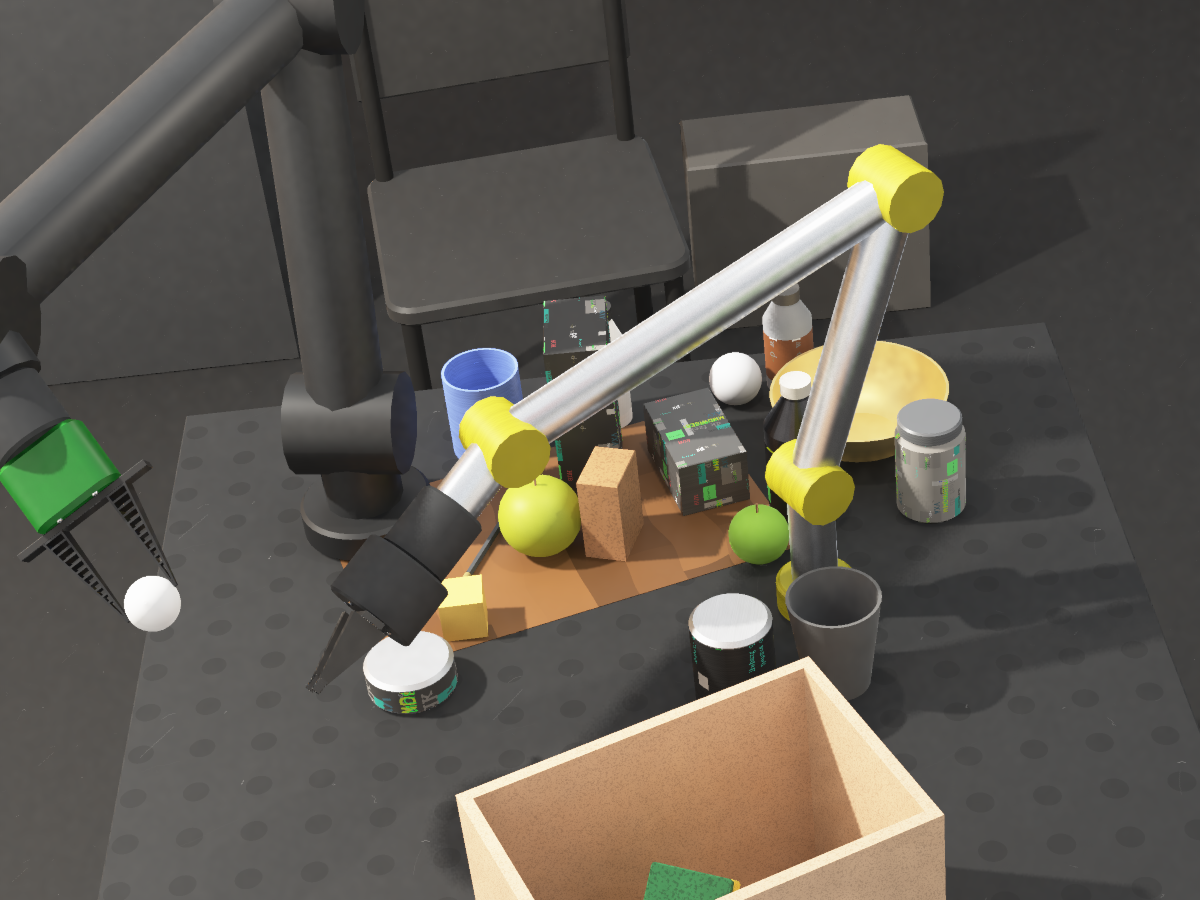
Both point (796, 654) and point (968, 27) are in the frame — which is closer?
point (796, 654)

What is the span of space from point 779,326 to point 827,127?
1.447 metres

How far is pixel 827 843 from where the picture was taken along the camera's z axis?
1852mm

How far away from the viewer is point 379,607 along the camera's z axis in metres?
1.879

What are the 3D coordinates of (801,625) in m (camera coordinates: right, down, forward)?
(0.178, 0.155, 2.004)

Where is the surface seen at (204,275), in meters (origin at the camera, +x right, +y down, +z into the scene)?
(-0.672, -0.297, 3.861)

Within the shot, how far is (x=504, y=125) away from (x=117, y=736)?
1.814 meters

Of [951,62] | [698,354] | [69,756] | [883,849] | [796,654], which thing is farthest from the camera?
[951,62]

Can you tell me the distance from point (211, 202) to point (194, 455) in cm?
138.4

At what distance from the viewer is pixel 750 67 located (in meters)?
4.699

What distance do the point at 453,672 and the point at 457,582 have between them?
0.108 metres

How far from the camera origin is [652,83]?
4.685 meters

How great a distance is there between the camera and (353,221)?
2152 millimetres

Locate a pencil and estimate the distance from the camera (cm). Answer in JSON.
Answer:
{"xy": [483, 551], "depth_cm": 227.5}

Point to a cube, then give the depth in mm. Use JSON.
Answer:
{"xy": [464, 609], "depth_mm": 2157}

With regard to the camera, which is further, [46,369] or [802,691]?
[46,369]

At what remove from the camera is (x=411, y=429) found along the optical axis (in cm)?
228.9

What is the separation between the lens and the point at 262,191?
3.772 metres

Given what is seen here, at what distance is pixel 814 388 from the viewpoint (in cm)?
203.5
